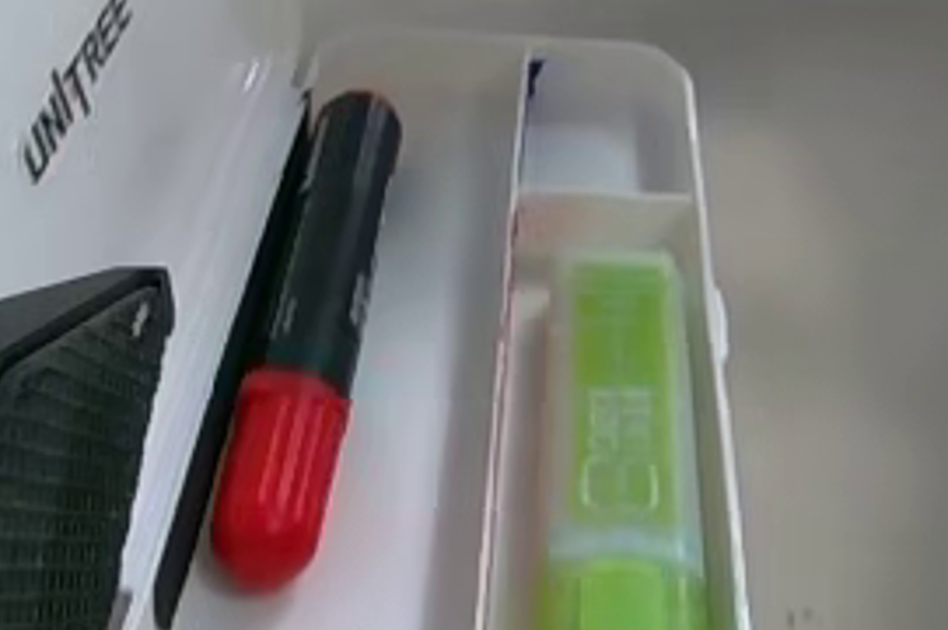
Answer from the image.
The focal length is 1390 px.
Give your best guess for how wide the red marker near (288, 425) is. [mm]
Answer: 15mm, roughly.
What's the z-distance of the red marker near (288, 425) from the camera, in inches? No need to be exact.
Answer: Its depth is about 8in.
